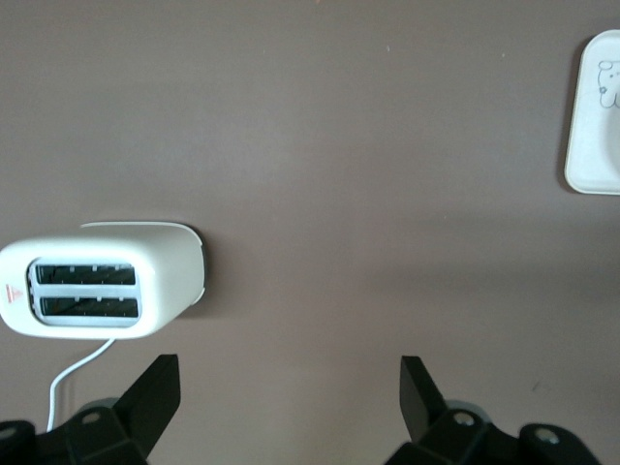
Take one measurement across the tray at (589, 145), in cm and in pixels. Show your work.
True span ≈ 21.2 cm
Opposite edges: (591, 40), (591, 193)
Span in the image = 193 - 40 = 153 px
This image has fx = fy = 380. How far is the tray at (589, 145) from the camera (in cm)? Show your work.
Depth = focal length · true span / span in the image = 380 · 21.2 / 153 = 52.7 cm
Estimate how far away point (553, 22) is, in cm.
52.5
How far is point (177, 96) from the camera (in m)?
0.574
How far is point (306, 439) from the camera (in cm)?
63.8
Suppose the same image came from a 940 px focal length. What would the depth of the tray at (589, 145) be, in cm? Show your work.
Depth = focal length · true span / span in the image = 940 · 21.2 / 153 = 130.2 cm
